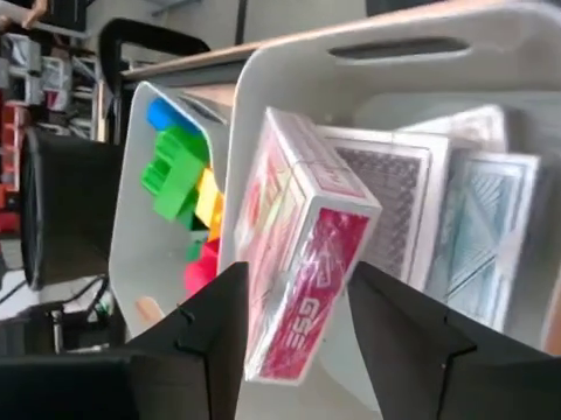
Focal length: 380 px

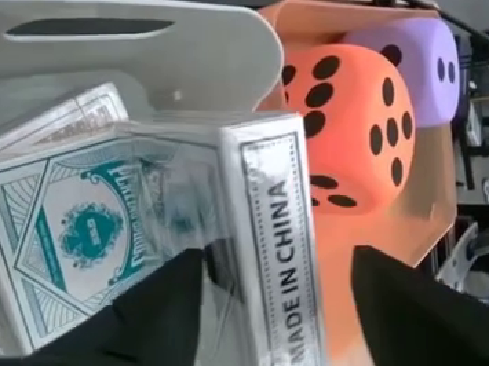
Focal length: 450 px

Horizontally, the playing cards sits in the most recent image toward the left.
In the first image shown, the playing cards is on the right.
